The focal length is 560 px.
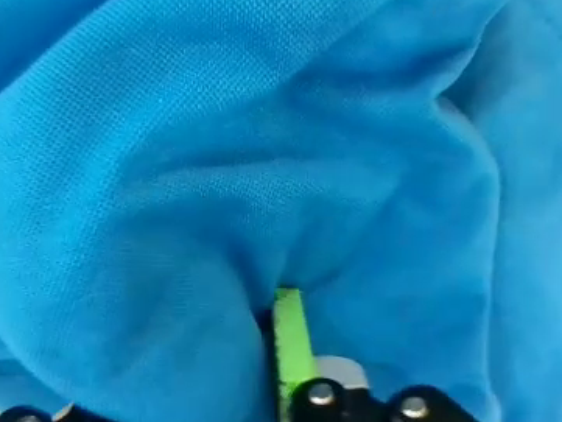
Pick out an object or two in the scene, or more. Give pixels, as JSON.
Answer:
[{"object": "blue garment", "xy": [220, 111]}]

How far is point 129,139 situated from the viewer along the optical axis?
0.10m

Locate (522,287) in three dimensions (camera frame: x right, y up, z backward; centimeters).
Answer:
(6.7, -2.1, -14.7)

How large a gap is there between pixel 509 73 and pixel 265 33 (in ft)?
0.26

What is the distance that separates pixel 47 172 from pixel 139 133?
18 millimetres

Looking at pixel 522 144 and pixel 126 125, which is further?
pixel 522 144

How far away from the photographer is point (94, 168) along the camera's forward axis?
95mm

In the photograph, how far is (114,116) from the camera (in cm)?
9.5

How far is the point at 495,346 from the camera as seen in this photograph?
14.6 cm

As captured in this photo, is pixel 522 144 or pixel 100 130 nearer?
pixel 100 130

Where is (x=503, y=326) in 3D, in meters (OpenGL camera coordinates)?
(0.061, -0.032, -0.147)

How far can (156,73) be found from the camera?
3.74 inches

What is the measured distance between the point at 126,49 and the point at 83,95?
0.01 meters

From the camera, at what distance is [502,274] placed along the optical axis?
146 millimetres

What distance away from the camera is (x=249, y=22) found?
93 millimetres

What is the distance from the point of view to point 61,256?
96 millimetres
